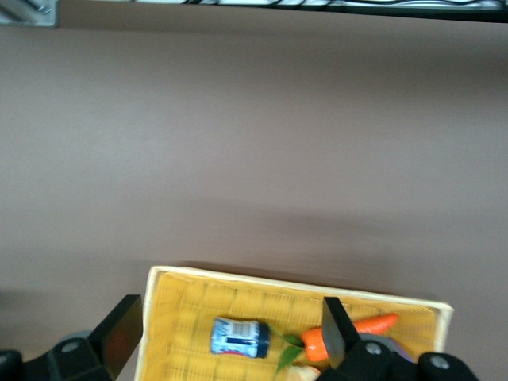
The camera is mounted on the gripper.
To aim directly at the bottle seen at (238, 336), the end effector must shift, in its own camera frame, down.
